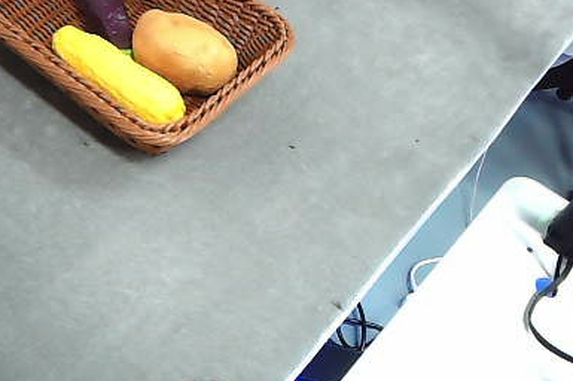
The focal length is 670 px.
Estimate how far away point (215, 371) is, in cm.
47.7
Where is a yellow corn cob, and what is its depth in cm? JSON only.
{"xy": [142, 90], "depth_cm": 56.9}
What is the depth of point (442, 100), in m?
0.656
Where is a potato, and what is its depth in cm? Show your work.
Pixel: (174, 45)
Endpoints: (165, 77), (203, 22)
Size in pixels = √((203 − 165)² + (77 − 22)²) = 67 px
Physical size ≈ 6.2 cm
Distance from the camera = focal length × physical size / size in pixels = 670 × 6.2 / 67 = 62.0 cm
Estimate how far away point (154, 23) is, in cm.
60.5
